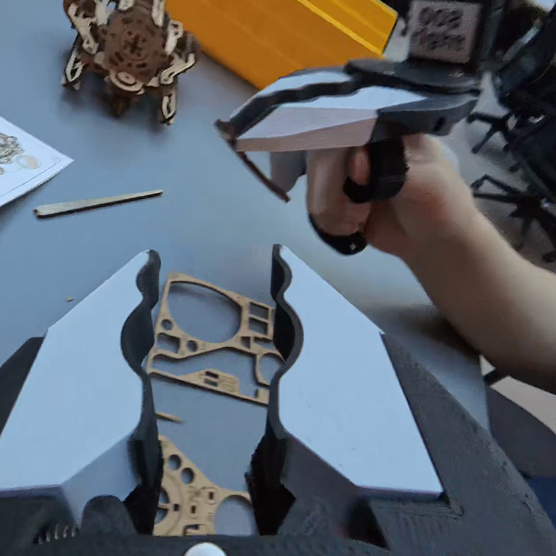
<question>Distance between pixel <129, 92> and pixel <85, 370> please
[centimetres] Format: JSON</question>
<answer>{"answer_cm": 29.8}</answer>
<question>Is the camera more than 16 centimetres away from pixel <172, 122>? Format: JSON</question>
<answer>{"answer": true}</answer>
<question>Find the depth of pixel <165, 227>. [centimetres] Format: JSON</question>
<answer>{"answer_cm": 28.9}</answer>
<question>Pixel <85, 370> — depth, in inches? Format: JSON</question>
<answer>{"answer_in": 3.1}</answer>
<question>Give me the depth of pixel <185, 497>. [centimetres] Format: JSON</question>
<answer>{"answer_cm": 18.8}</answer>
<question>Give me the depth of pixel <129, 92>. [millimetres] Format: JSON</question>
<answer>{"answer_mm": 311}</answer>
